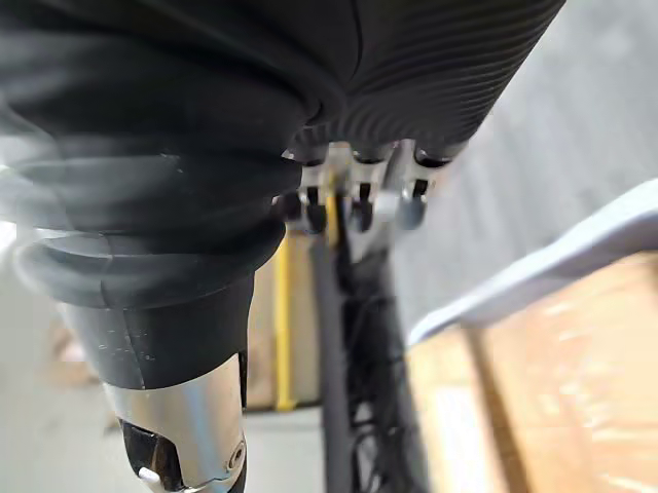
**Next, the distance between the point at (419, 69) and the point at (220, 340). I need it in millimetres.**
around 78 millimetres

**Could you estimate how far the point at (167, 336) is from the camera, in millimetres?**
around 69 millimetres

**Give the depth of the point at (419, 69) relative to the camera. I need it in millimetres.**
around 68 millimetres

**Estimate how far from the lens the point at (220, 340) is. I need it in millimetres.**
around 78 millimetres

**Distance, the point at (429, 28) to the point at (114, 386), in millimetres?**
around 102 millimetres

